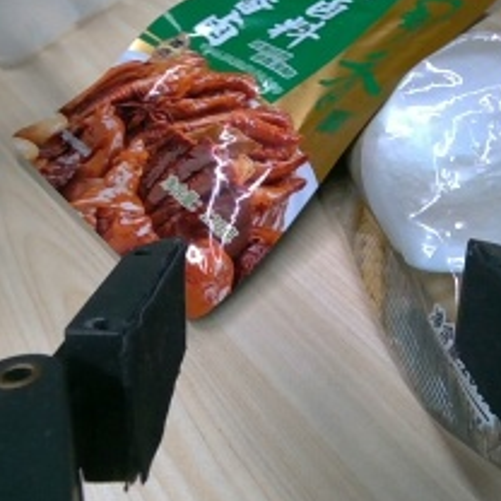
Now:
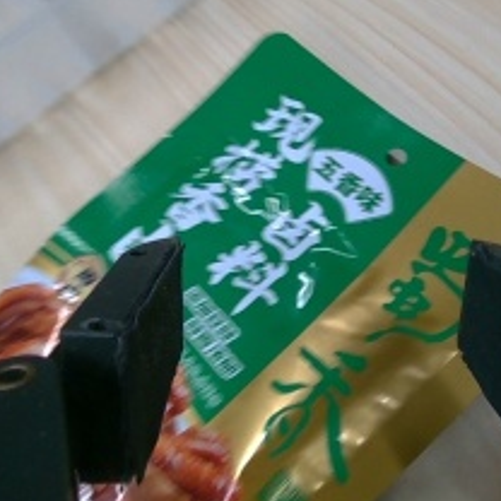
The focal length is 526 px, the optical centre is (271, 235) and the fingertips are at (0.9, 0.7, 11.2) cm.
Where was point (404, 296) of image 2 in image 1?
[412, 17]
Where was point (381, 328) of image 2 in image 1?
[397, 35]
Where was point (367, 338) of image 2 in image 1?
[387, 42]
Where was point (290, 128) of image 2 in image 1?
out of view
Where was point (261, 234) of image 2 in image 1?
[305, 12]
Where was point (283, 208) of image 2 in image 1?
out of view
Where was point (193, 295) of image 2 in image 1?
[257, 44]
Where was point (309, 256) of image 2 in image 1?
[341, 16]
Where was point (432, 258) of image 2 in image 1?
out of view
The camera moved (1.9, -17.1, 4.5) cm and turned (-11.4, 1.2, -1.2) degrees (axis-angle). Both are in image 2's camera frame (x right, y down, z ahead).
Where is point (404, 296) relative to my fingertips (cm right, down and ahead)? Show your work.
Same point in image 1: (412, 17)
Lens distortion: small
Without the rotation = (412, 17) rotated by (11.4, -1.2, 1.2) degrees = (421, -113)
Parallax in y = -113 - 296 = -409 px
Pixels from centre = -113 - 235 = -348 px
Depth = (focal length * move down - pixels from centre * move ahead) / parallax = (526 * (-17.1) - (-348) * 4.5) / (-409) = (-8994.6 - (-1566)) / (-409) = -7428.6 / (-409) = 18.2 cm
Right of the camera = (x - centre x) * depth / focal length = (404 - 271) * 18.2 / 526 = 4.6 cm
Down from the camera = (y - centre y) * depth / focal length = (296 - 235) * 18.2 / 526 = 2.1 cm
Offset = (right, down, depth) - fingertips = (4.6, 2.1, 18.2) - (0.9, 0.7, 11.2) = (3.7, 1.4, 7.0) cm
Would the fingertips close on that exact spot? no
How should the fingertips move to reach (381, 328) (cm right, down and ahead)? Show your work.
Same point in image 1: (397, 35)
Lens distortion: small
Without the rotation = (397, 35) rotated by (11.4, -1.2, 1.2) degrees = (404, -92)
Parallax in y = -92 - 328 = -420 px
Pixels from centre = -92 - 235 = -327 px
Depth = (focal length * move down - pixels from centre * move ahead) / parallax = (526 * (-17.1) - (-327) * 4.5) / (-420) = (-8994.6 - (-1471.5)) / (-420) = -7523.1 / (-420) = 17.9 cm
Right of the camera = (x - centre x) * depth / focal length = (381 - 271) * 17.9 / 526 = 3.7 cm
Down from the camera = (y - centre y) * depth / focal length = (328 - 235) * 17.9 / 526 = 3.2 cm
Offset = (right, down, depth) - fingertips = (3.7, 3.2, 17.9) - (0.9, 0.7, 11.2) = (2.8, 2.5, 6.7) cm
Would the fingertips close on that exact spot? no
